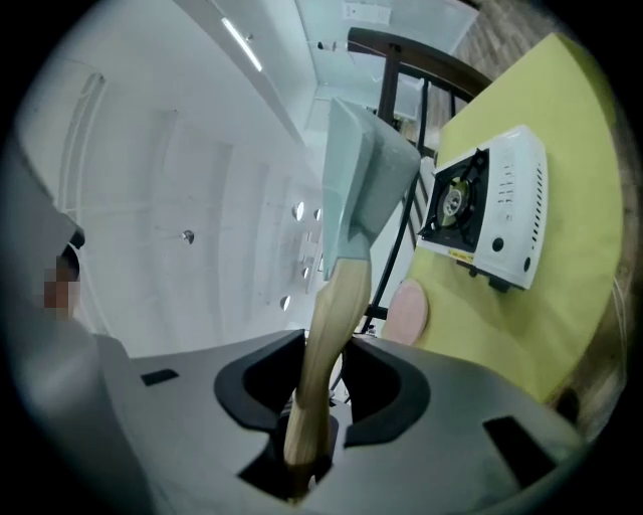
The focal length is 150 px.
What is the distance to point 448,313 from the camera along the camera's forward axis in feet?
1.124

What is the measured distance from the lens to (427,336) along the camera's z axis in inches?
15.72

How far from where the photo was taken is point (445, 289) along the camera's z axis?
1.257 feet

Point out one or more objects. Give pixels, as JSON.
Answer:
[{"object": "stove", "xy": [491, 217]}]

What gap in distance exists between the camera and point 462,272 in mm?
327

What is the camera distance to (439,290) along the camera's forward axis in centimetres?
41.0
